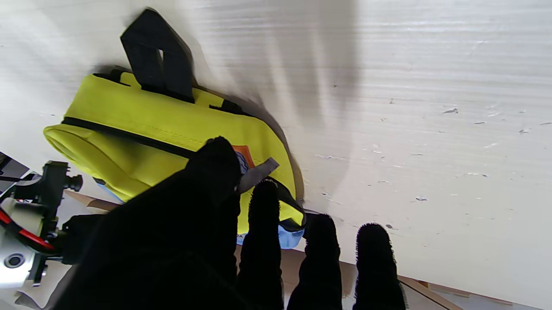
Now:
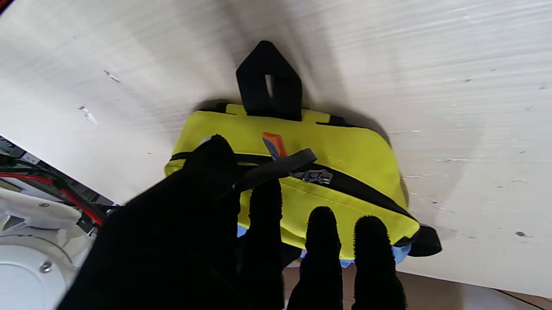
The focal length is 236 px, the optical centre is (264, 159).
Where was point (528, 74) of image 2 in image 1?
[378, 89]
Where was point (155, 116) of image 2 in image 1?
[48, 73]
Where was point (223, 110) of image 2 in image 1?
[117, 79]
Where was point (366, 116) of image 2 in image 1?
[258, 106]
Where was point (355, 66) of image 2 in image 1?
[241, 54]
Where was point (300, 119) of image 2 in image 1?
[193, 100]
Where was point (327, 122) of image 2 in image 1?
[220, 107]
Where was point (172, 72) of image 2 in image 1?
[59, 25]
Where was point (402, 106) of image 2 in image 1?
[286, 101]
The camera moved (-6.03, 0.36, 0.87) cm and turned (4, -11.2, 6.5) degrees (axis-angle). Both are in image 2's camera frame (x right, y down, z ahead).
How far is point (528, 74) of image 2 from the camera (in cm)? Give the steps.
In image 1: (378, 89)
Lens distortion: too large to triangulate
Depth by eye ≈ 14.9 cm
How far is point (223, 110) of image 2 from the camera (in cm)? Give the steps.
In image 1: (117, 79)
Lens distortion: small
Without the rotation = (117, 79) rotated by (-4, 11.2, -6.5) degrees = (171, 116)
Shift in x = 171 - 223 = -52 px
Pixels from centre = 171 - 264 = -93 px
Depth = (focal length * move right - pixels from centre * move ahead) / shift = (236 * (-6.03) - (-93) * 0.87) / (-52) = (-1423.08 - (-80.91)) / (-52) = -1342.17 / (-52) = 25.8 cm
